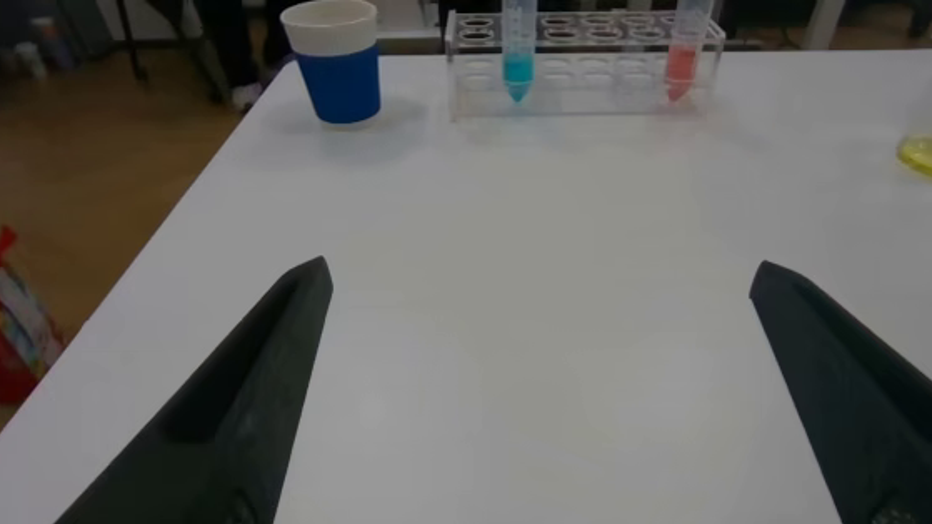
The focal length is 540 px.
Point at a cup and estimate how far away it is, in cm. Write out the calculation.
Location: (350, 69)
Opposite edges: (299, 64), (377, 60)
Size in pixels = √((377 − 299)² + (64 − 60)²) = 78 px
Physical size ≈ 6.3 cm
Distance from the camera = focal length × physical size / size in pixels = 540 × 6.3 / 78 = 43.6 cm
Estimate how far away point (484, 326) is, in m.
0.31
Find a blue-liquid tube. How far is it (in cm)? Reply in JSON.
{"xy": [517, 85], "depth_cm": 47.8}
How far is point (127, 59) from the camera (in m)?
2.60
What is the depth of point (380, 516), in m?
0.23
